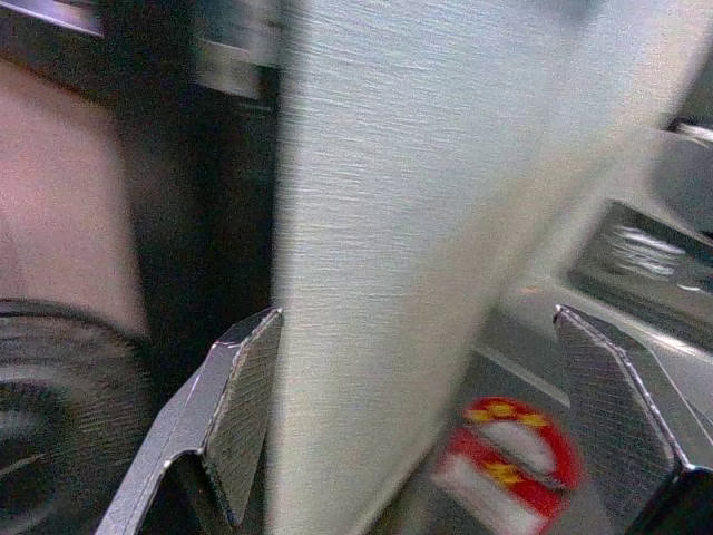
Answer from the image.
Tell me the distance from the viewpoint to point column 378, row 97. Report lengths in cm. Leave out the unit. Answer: 31
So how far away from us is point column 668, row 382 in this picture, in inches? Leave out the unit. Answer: 3
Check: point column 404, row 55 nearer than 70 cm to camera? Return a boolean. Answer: true
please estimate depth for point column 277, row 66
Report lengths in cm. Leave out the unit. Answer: 24
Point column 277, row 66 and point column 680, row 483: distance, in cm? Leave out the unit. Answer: 24
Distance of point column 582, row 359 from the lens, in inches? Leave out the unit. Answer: 4
